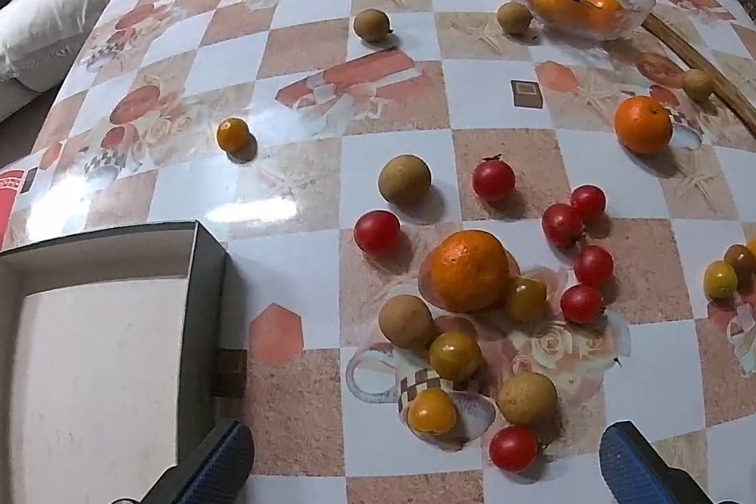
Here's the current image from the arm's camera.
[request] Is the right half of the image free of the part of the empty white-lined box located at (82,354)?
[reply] Yes
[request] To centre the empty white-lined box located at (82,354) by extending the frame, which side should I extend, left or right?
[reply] Left
